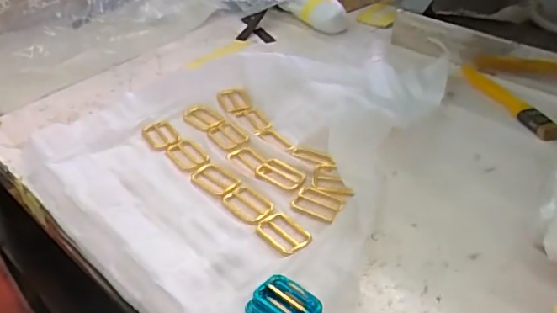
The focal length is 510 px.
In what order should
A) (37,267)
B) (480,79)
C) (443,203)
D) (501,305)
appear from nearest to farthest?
1. (501,305)
2. (443,203)
3. (480,79)
4. (37,267)

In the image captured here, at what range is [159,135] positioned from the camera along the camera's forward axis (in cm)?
53.9

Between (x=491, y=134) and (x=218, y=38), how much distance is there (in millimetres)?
399

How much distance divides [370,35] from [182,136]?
12.90 inches

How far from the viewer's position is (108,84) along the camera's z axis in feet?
2.096

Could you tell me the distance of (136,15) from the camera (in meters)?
0.707

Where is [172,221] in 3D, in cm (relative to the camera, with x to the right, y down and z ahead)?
(-9.1, 5.6, 44.3)

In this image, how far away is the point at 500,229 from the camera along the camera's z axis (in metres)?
0.424

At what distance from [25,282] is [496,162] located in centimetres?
101.8

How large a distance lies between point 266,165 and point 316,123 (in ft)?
0.210

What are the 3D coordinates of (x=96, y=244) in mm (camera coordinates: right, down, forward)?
(-151, 73, 423)

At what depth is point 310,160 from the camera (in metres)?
0.491

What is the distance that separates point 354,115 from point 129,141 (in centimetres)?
23.3

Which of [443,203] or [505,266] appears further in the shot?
[443,203]

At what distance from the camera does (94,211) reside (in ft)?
1.430

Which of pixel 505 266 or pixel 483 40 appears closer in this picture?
pixel 505 266

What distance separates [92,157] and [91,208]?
87 millimetres

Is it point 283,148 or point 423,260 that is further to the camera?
point 283,148

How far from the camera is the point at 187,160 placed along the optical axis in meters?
0.507

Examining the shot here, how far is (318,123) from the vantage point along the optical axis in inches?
19.53

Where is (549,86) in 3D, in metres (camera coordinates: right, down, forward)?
(0.308, -0.080, 0.583)

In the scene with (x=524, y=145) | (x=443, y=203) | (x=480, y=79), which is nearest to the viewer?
(x=443, y=203)

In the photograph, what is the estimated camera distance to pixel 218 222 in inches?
17.34
